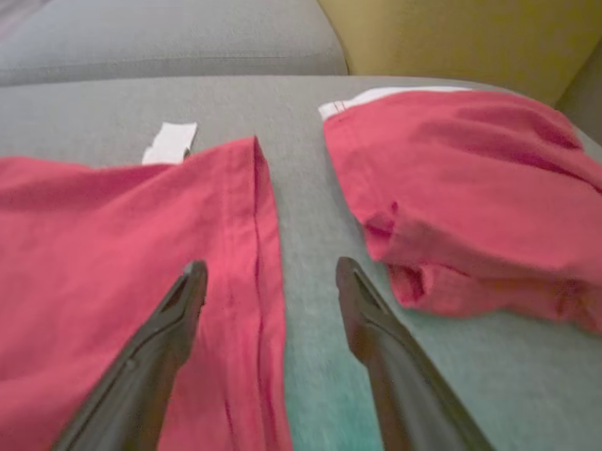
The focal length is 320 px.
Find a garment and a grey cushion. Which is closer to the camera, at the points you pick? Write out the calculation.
Garment: pixel (502, 229), depth: about 13.2 cm
Grey cushion: pixel (112, 32), depth: about 44.5 cm
Comparison: 13.2 < 44.5
Answer: garment
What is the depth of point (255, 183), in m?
0.17
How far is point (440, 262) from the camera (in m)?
0.14
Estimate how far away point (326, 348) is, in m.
0.13
